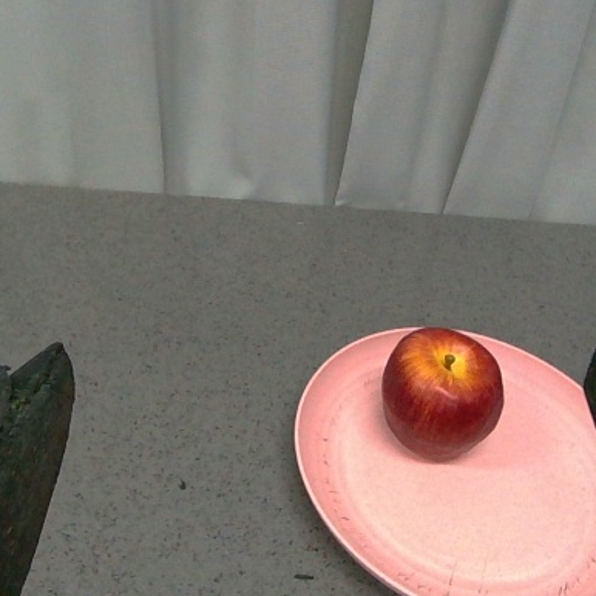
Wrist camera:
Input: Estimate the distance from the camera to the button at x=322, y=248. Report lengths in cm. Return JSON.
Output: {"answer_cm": null}
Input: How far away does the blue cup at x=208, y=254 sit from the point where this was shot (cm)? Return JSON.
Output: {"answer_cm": null}
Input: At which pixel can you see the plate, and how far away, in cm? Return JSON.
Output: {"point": [468, 522], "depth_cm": 37.8}
